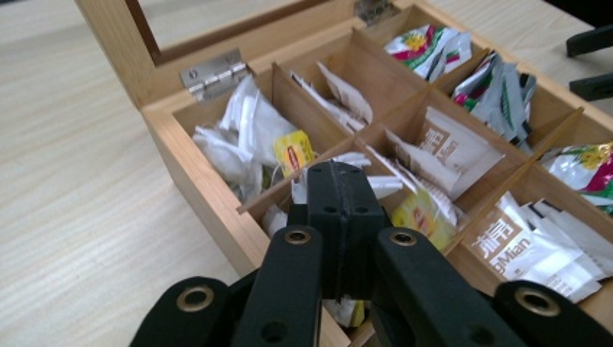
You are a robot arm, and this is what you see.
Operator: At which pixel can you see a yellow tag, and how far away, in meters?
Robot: <292, 151>, 0.17 metres
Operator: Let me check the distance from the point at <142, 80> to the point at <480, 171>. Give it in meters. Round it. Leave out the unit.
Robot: 0.19
